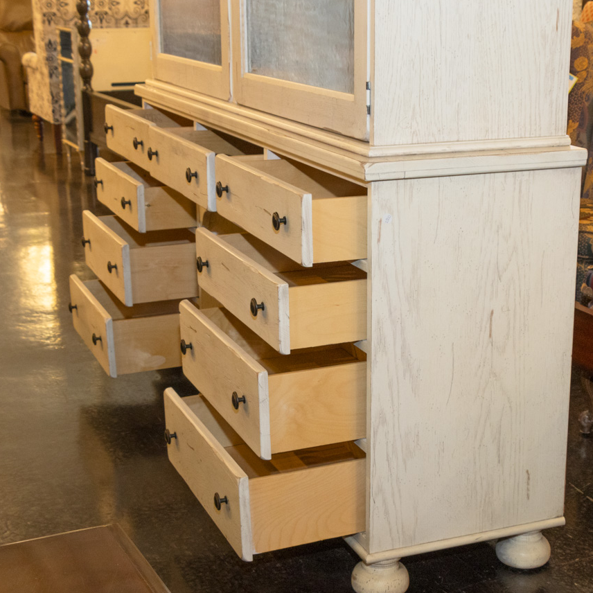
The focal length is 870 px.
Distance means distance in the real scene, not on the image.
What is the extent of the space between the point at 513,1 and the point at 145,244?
143 cm

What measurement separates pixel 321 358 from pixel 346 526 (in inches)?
13.2

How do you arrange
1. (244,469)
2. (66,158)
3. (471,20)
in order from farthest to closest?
1. (66,158)
2. (244,469)
3. (471,20)

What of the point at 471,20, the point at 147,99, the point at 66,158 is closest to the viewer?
the point at 471,20

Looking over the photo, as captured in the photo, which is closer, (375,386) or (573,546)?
(375,386)

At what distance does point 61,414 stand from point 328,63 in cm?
132

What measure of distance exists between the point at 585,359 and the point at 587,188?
0.90 meters

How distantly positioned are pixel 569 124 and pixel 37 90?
5.08 meters

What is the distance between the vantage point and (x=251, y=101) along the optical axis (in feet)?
5.68

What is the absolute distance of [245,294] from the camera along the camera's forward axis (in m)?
1.52

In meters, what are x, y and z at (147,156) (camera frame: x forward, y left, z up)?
(2.18, 0.37, 0.35)

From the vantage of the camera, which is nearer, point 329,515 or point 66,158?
point 329,515

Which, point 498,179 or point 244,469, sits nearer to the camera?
point 498,179

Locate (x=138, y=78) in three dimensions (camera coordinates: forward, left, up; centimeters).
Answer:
(572, 104, 143)

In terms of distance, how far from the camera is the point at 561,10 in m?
1.39

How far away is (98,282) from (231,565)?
3.96 ft

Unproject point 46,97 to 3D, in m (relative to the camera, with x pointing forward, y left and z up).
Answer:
(6.52, 1.86, 1.49)

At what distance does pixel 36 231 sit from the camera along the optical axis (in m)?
4.26

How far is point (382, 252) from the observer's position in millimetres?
1349

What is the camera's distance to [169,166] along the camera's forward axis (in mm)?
1991

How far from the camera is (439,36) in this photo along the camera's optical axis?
1322 millimetres

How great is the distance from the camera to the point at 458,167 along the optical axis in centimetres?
135

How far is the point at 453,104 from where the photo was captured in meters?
1.36
